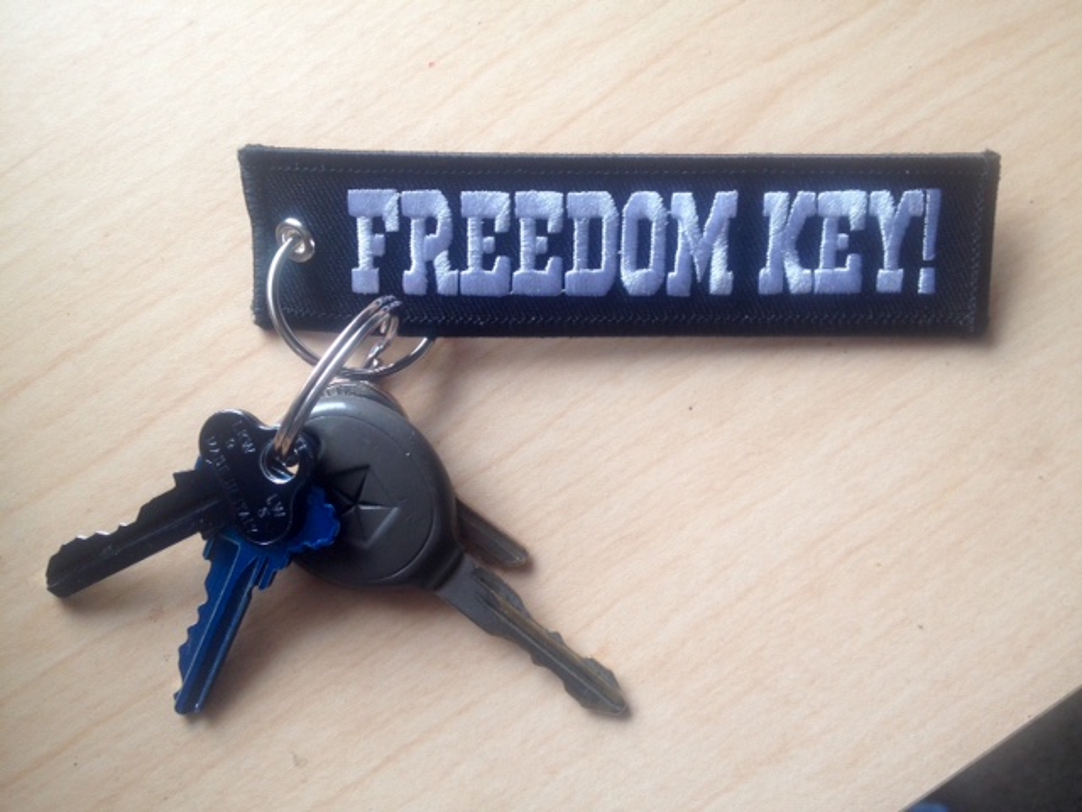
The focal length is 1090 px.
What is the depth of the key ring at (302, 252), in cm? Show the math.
Endpoints: (276, 226), (422, 357)
Actual span ≈ 3.4 cm
Apparent span = √((422 − 276)² + (357 − 226)²) = 196 px
Depth = focal length × actual span ÷ apparent span = 1090 × 3.4 ÷ 196 = 18.9 cm
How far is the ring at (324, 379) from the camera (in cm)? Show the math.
Endpoints: (386, 296), (273, 450)
Actual span ≈ 3.2 cm
Apparent span = √((386 − 273)² + (450 − 296)²) = 191 px
Depth = focal length × actual span ÷ apparent span = 1090 × 3.2 ÷ 191 = 18.3 cm
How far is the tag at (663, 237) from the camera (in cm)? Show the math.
Endpoints: (253, 237), (993, 246)
Actual span ≈ 13.0 cm
Apparent span = √((993 − 253)² + (246 − 237)²) = 740 px
Depth = focal length × actual span ÷ apparent span = 1090 × 13.0 ÷ 740 = 19.1 cm
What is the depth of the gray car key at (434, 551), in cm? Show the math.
Endpoints: (331, 385), (621, 717)
Actual span ≈ 7.8 cm
Apparent span = √((621 − 331)² + (717 − 385)²) = 441 px
Depth = focal length × actual span ÷ apparent span = 1090 × 7.8 ÷ 441 = 19.3 cm
